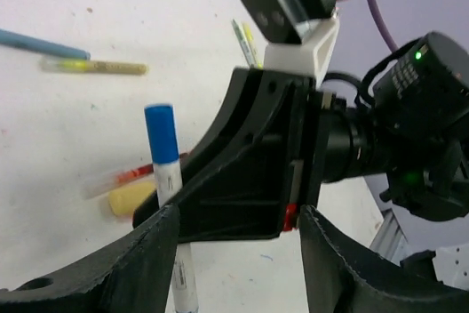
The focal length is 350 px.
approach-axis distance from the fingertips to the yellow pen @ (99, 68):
23 centimetres
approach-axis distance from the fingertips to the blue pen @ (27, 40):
20 centimetres
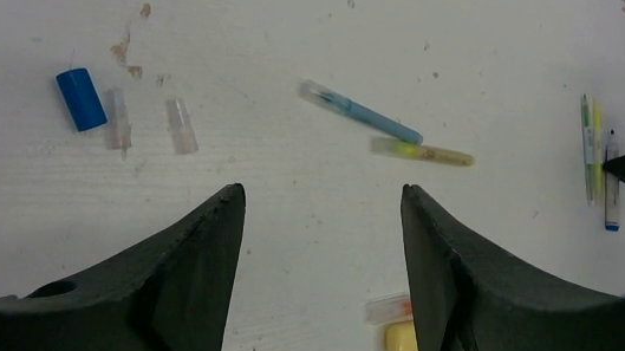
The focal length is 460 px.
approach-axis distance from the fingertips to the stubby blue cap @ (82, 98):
8 centimetres
